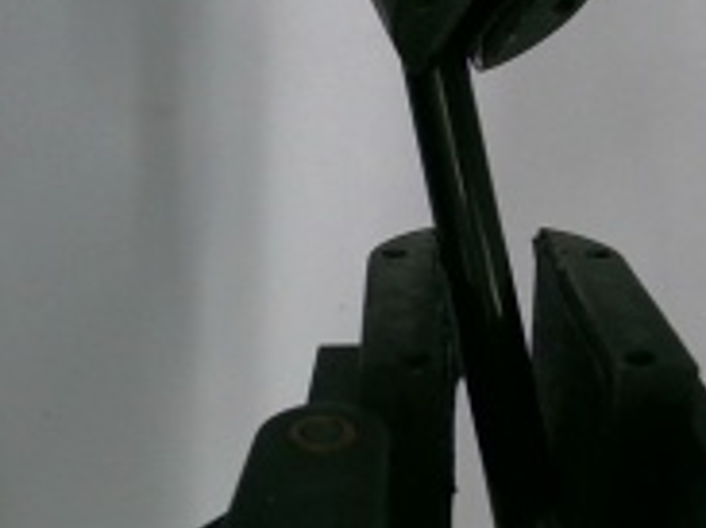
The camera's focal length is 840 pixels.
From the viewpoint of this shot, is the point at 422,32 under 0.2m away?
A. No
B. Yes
B

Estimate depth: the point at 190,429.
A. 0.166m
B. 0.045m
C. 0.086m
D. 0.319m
A

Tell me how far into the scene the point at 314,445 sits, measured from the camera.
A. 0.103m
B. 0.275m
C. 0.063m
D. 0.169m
C

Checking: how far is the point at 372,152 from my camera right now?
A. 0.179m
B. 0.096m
A

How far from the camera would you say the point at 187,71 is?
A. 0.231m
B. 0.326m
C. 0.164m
C

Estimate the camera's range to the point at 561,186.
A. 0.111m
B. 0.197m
B

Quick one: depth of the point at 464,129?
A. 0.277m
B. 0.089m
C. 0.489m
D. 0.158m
B

